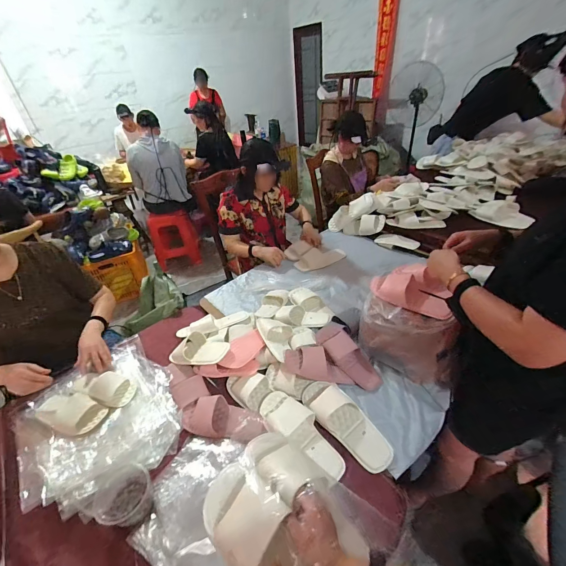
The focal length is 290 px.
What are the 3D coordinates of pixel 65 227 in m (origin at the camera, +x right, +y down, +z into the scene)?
(-1.415, -0.361, 1.905)

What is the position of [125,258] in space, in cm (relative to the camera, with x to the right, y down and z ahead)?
(-109.0, -17.3, 202.9)

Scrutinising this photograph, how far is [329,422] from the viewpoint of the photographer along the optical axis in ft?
2.523

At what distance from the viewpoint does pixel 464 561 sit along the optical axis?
1.045 metres

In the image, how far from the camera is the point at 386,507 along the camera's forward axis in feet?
2.113

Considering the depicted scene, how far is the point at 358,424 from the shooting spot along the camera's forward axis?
761 millimetres

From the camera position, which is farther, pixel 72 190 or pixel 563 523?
pixel 72 190

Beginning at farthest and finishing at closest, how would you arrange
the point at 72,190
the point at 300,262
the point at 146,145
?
1. the point at 72,190
2. the point at 146,145
3. the point at 300,262

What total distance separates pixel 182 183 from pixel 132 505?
194.1cm

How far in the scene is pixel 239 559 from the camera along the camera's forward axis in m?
0.437

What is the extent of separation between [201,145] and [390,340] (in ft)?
7.177

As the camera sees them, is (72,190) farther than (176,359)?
Yes

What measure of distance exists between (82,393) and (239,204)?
941mm

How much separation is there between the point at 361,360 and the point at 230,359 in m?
0.399

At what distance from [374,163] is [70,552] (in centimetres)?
237.1

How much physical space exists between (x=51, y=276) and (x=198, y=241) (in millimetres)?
1375

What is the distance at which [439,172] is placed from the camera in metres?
1.634

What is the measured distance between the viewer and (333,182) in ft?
5.595

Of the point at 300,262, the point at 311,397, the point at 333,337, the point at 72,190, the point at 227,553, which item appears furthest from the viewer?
the point at 72,190

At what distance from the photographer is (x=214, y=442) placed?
75.3 cm

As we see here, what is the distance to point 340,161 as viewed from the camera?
167.0cm

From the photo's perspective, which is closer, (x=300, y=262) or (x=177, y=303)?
(x=177, y=303)

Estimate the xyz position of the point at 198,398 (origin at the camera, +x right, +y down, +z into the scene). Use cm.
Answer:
(-24.3, 33.2, 84.1)
